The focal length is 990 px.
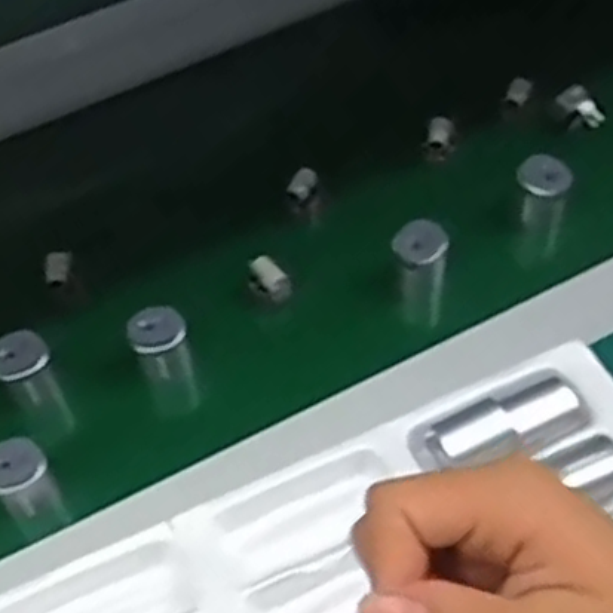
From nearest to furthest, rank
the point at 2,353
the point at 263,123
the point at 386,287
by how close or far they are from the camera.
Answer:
the point at 2,353 < the point at 386,287 < the point at 263,123

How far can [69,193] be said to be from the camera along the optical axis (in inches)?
41.04

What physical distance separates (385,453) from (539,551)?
20.8 centimetres

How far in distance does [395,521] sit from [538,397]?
216mm

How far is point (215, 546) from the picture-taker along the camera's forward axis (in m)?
0.467

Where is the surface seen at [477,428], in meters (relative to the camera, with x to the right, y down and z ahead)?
(0.083, 0.059, 0.486)

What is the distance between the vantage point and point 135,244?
42.82 inches

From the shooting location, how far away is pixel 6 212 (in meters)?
1.046

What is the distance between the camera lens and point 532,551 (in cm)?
28.8

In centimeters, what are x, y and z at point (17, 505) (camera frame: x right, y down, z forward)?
(-14.5, 10.0, 49.4)

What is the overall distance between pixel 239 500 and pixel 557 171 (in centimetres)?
27.0

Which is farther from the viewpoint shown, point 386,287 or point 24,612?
point 386,287

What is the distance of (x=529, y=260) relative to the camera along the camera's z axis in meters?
0.634

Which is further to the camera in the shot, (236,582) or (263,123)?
(263,123)

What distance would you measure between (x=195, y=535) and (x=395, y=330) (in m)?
0.198

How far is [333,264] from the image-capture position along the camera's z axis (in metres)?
0.621

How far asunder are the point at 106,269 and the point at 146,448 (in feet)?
1.755

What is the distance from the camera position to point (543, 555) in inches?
11.31

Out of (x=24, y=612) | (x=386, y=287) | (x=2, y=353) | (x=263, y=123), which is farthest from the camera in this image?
(x=263, y=123)

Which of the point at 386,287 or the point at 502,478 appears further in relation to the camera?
the point at 386,287

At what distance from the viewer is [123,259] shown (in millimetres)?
1086

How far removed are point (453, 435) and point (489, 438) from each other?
17 millimetres

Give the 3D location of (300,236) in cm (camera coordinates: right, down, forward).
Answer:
(-0.4, -4.4, 62.5)
